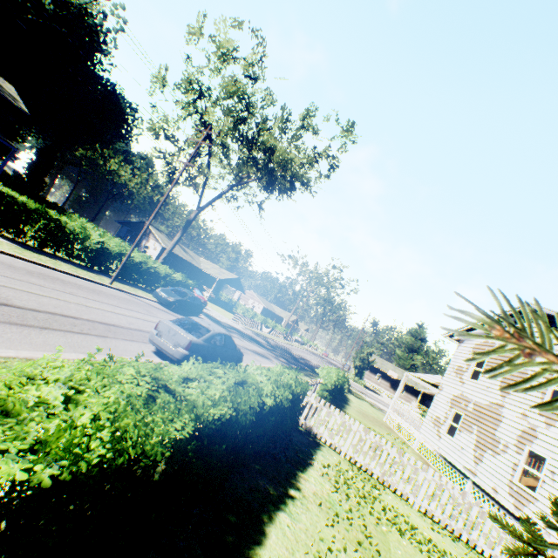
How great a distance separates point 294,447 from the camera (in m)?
8.26

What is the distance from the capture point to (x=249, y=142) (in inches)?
965

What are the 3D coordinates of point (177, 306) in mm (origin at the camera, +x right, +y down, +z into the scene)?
(-7389, 1998, 20297)

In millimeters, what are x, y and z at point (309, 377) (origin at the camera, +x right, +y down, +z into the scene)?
(2515, 8274, 23328)

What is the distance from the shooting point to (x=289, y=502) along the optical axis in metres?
5.59

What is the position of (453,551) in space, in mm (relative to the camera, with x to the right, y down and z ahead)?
(4587, 7149, 7320)

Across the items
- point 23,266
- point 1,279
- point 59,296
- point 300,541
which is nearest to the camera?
point 300,541

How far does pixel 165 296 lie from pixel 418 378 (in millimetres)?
21271

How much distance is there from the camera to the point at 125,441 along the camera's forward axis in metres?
2.47

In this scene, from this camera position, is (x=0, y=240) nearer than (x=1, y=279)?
No

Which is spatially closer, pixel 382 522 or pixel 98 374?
pixel 98 374

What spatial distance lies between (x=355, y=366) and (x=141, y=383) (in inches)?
1970

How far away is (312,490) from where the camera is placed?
6508 mm

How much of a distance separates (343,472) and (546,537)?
7.97 m

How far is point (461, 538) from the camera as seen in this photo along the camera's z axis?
26.8 feet

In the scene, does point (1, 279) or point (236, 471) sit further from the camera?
point (1, 279)

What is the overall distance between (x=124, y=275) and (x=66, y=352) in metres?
15.9

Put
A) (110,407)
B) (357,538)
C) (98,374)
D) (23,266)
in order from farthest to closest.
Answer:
(23,266), (357,538), (98,374), (110,407)

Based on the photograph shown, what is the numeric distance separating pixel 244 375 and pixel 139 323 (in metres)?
8.63

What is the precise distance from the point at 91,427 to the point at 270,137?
23.7m

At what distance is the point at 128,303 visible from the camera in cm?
1488

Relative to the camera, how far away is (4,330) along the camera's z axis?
6156 millimetres

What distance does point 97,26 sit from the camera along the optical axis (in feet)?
143
